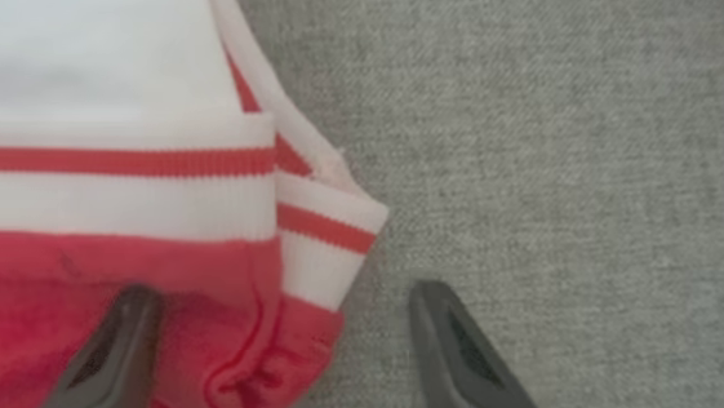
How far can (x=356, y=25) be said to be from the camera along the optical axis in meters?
0.111

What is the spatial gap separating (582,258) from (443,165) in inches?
1.08

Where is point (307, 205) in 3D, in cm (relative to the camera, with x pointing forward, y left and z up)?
(9.5, 0.8, 0.0)

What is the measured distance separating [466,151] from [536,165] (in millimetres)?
12

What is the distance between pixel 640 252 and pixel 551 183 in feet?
0.061

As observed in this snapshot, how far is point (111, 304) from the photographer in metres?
0.091

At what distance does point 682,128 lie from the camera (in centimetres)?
11.5

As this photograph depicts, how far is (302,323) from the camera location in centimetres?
9.3

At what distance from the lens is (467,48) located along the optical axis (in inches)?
4.45

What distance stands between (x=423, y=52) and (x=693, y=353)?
2.63 inches

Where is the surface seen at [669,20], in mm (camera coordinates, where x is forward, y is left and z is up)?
(120, -53, 32)

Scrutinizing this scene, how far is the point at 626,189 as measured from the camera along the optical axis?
0.364ft

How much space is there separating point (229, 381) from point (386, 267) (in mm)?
31

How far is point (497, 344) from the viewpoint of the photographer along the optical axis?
0.102 meters

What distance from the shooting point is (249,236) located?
3.51 inches

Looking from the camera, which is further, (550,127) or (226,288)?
(550,127)

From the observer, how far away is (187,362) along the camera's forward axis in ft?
0.299

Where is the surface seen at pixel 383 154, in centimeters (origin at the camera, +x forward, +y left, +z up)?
(10.6, -0.3, 0.8)
